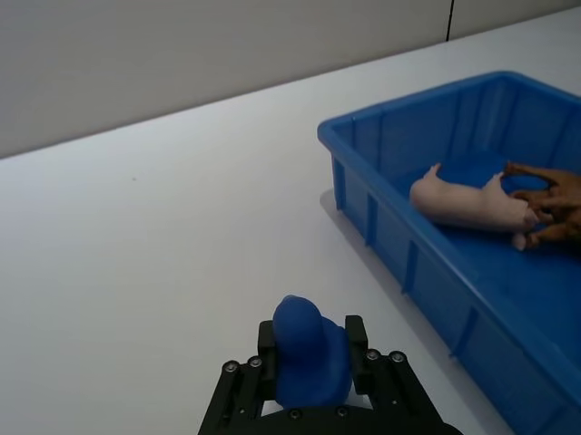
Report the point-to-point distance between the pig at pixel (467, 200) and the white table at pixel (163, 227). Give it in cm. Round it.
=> 23
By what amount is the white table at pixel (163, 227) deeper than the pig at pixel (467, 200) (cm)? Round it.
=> 6
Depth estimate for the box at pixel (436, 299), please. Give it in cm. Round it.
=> 19
